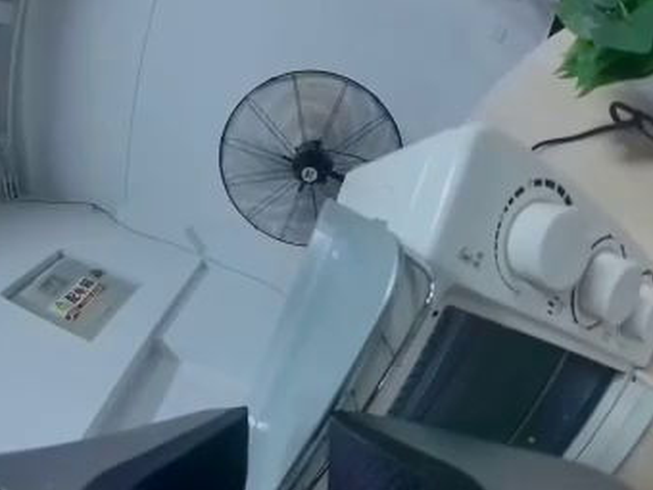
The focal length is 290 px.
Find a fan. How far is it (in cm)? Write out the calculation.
Pixel: (292, 139)
Edges: (238, 209), (359, 85)
Span in pixels = √((359 - 238)² + (209 - 85)²) = 173 px
True span ≈ 72.2 cm
Depth = focal length · true span / span in pixels = 290 · 72.2 / 173 = 121.0 cm
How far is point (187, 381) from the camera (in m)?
1.263
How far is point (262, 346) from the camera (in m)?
1.456
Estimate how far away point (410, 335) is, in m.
0.122
